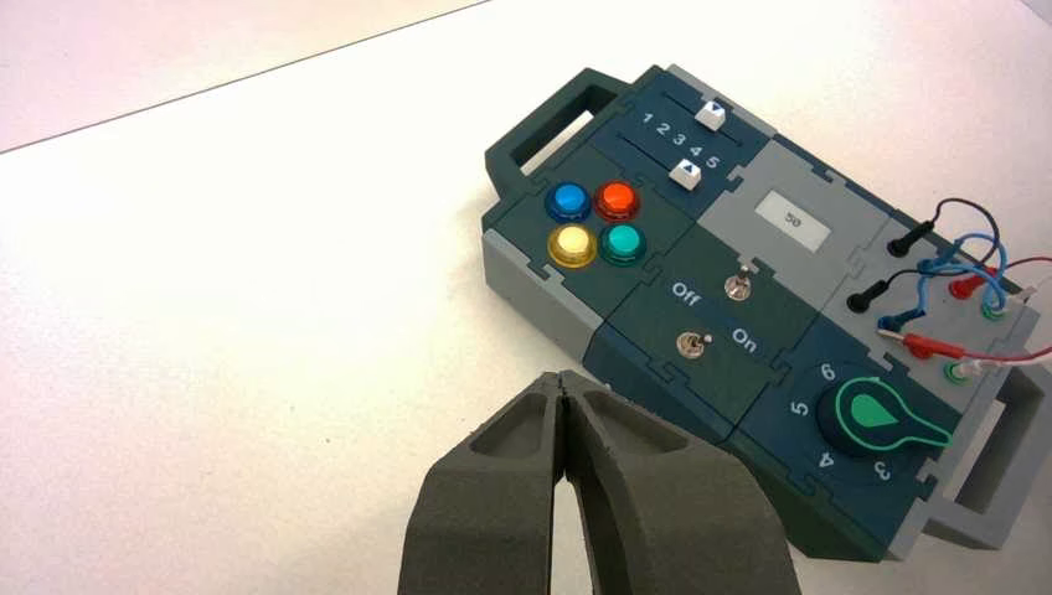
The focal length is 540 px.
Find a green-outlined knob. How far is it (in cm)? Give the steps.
Location: (867, 418)
Opposite edges: (878, 379), (886, 451)
Apparent span = √((886 − 878)² + (451 − 379)²) = 72 px
Physical span ≈ 4.2 cm
Depth = focal length × physical span / apparent span = 540 × 4.2 / 72 = 31.5 cm
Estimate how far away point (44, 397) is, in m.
0.416
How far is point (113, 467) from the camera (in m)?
0.399
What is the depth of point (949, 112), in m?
0.535
